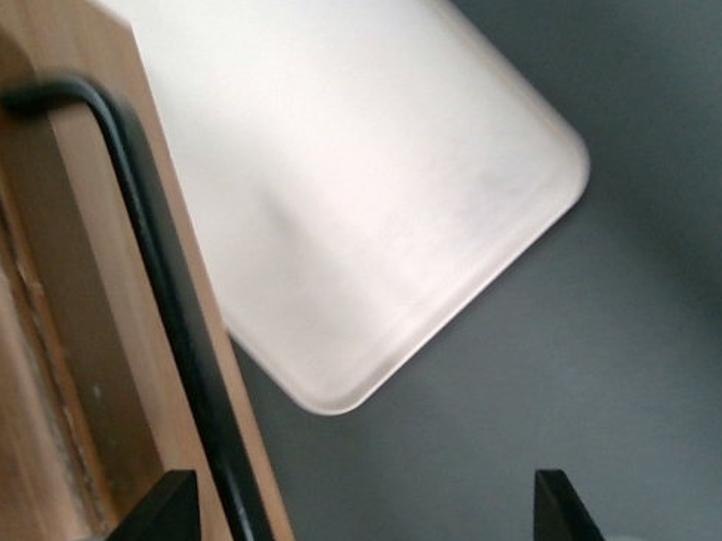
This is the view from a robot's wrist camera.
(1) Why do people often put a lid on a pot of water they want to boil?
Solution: To heat it faster
(2) Where along the depth axis is the handle near <167, 317>, counting from the camera? A rough figure will do.
Solution: roughly 17 centimeters
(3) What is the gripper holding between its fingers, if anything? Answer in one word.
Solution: Nothing
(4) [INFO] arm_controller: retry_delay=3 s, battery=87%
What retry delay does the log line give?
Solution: 3 seconds
(5) Pick the farther one: the spot at <196, 368> or the spot at <320, 139>.
Solution: the spot at <320, 139>
(6) Compute the depth of the spot at <673, 263> in camera coordinates. A rough figure will do.
Solution: roughly 39 centimeters
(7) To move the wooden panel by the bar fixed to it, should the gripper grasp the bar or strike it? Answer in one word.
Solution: Grasp
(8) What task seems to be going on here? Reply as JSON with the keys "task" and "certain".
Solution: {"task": "possibly opening or closing a wooden drawer or door", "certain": false}
(9) The spot at <608, 22> nearer to the lens than the spot at <108, 467>?
Solution: no
